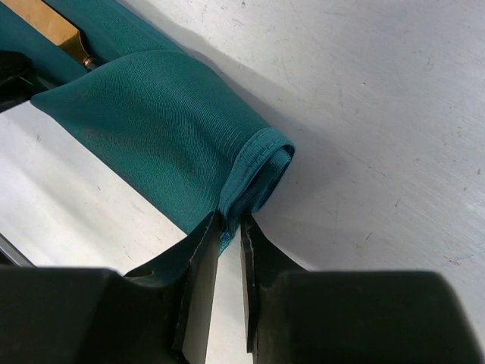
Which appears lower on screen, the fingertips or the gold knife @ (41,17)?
The fingertips are lower in the 2D image.

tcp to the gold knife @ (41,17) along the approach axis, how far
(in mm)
Close to 77mm.

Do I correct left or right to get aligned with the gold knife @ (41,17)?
I'd say left.

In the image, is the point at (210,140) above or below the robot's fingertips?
In the image, the point at (210,140) is above the robot's fingertips.

